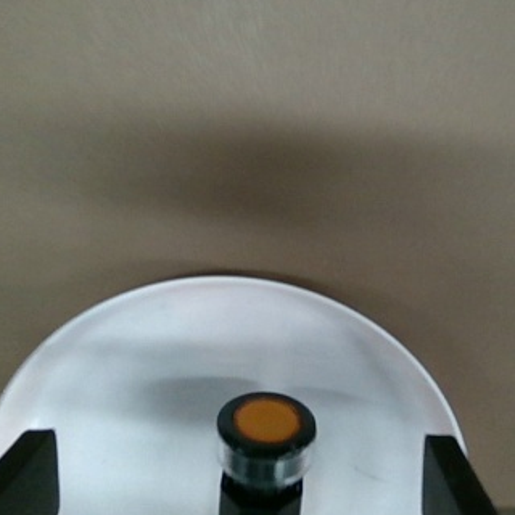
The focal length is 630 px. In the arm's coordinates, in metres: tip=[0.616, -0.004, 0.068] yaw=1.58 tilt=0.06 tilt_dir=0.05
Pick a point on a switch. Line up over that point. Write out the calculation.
Switch: at (264, 470)
Going straight down, the gripper lands at: (255, 349)
Gap right in the image ≈ 0.004 m
Gap up in the image ≈ -0.029 m
Image right, in the arm's axes = (cos(yaw), sin(yaw)) = (cos(1.58), sin(1.58)) = (-0.009, 1.000)
Image up, in the arm's axes = (-sin(yaw), cos(yaw)) = (-1.000, -0.009)
Move = gap right * image right + gap up * image up = 0.004 * (-0.009, 1.000) + (-0.029) * (-1.000, -0.009) = (0.029, 0.004) m
New position = tip + move = (0.616, -0.004) + (0.029, 0.004) = (0.645, 0.000) m
Length of the move = sqrt(0.029^2 + 0.004^2) = 0.029 m
Lined up to begin with (within 0.02 m)? 0.029 >= 0.02, so no
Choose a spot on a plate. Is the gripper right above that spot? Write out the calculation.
Plate: at (139, 366)
Going straight down, the gripper lands at: (255, 349)
Gap right in the image ≈ -0.044 m
Gap up in the image ≈ -0.007 m
Image right, in the arm's axes = (cos(yaw), sin(yaw)) = (cos(1.58), sin(1.58)) = (-0.009, 1.000)
Image up, in the arm's axes = (-sin(yaw), cos(yaw)) = (-1.000, -0.009)
Move = gap right * image right + gap up * image up = -0.044 * (-0.009, 1.000) + (-0.007) * (-1.000, -0.009) = (0.007, -0.044) m
New position = tip + move = (0.616, -0.004) + (0.007, -0.044) = (0.623, -0.048) m
Length of the move = sqrt(0.007^2 + (-0.044)^2) = 0.045 m
Lined up (within 0.02 m)? 0.045 >= 0.02, so no
